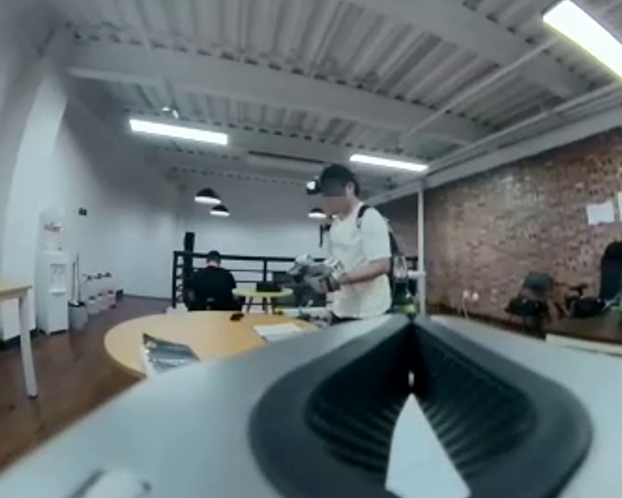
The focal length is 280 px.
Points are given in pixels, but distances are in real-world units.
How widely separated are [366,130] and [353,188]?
2.642 m

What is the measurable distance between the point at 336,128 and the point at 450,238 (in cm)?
250.9

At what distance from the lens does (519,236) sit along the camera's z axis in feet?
9.322

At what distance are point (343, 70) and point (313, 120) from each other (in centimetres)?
127.0

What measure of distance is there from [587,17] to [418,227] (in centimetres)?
428.0

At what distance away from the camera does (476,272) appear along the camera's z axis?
3.602m

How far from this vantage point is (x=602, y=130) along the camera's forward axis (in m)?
1.621

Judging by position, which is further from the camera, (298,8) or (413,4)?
(298,8)

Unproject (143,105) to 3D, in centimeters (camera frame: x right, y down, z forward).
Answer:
(-236.9, -175.1, 343.1)

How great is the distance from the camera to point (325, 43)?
200.6cm

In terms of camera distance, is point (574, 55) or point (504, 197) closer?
point (574, 55)

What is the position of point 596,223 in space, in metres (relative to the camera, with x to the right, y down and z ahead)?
(2.737, -0.084, 1.856)

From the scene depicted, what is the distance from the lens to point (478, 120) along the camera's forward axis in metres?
2.958

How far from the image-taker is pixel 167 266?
5.036 meters

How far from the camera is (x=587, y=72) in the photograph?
4.849ft

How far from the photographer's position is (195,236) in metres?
5.027

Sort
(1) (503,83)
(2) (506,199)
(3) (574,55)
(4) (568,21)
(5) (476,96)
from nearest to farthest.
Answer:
(4) (568,21) → (3) (574,55) → (1) (503,83) → (5) (476,96) → (2) (506,199)

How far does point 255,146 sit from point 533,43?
3.813 metres

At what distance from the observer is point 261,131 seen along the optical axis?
4.135 m

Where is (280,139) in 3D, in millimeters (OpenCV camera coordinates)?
(-529, -1643, 4195)

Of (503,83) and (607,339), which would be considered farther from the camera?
(503,83)

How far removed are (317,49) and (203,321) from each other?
223.0 cm

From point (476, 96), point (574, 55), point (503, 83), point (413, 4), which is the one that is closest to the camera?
point (413, 4)
